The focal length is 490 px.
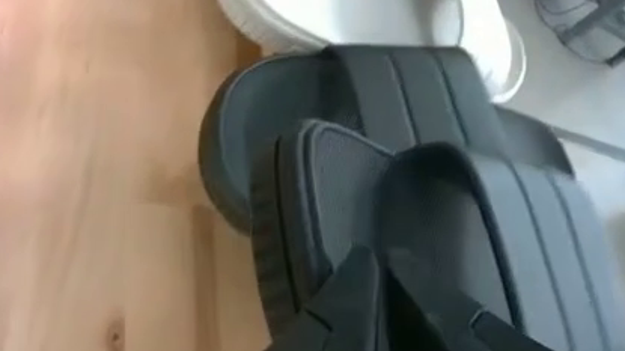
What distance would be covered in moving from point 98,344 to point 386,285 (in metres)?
0.168

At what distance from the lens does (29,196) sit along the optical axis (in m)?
0.226

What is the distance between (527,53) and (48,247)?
287.6cm

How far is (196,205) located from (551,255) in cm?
17.9

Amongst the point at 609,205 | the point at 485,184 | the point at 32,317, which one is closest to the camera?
the point at 485,184

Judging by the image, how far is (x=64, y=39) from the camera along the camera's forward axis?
10.64 inches

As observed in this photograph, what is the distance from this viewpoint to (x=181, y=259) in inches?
9.77

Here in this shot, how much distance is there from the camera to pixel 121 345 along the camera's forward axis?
0.714ft

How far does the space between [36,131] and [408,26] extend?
219mm

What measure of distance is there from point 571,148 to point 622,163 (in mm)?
500

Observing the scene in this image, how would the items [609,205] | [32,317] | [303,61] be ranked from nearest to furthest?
[32,317] → [303,61] → [609,205]

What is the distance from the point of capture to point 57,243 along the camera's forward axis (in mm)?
224

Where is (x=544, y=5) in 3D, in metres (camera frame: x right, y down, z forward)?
(1.528, -1.121, 3.132)

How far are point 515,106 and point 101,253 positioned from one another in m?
2.398

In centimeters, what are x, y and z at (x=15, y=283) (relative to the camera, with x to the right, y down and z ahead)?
(-12.2, 4.5, 20.8)

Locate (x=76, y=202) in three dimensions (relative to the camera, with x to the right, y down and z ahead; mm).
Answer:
(-110, 13, 235)

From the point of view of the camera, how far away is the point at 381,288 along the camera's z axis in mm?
92

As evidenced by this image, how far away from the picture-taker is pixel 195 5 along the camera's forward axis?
331 millimetres

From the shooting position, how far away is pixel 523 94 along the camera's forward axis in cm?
242.4

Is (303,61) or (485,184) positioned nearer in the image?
(485,184)

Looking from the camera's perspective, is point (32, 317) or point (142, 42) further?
point (142, 42)

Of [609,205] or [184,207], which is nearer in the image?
[184,207]

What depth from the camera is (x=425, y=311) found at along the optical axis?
0.073 metres
